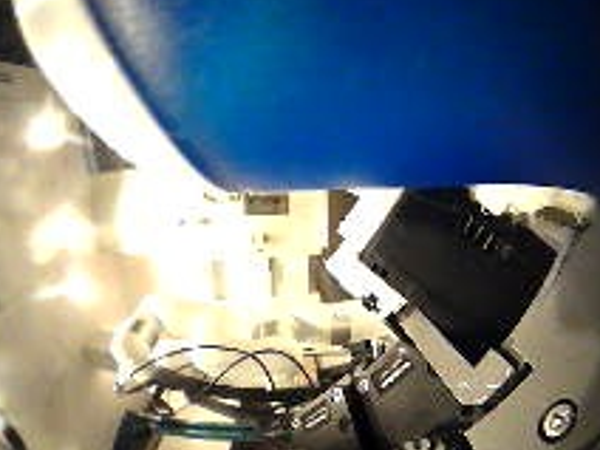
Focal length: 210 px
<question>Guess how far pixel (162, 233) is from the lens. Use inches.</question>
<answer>99.7</answer>
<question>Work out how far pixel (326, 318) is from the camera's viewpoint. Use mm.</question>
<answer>425</answer>
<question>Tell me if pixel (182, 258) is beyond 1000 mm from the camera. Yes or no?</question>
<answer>Yes.</answer>
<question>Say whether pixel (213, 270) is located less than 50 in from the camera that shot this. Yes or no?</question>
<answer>No.</answer>
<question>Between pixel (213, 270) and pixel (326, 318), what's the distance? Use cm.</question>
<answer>266.2</answer>
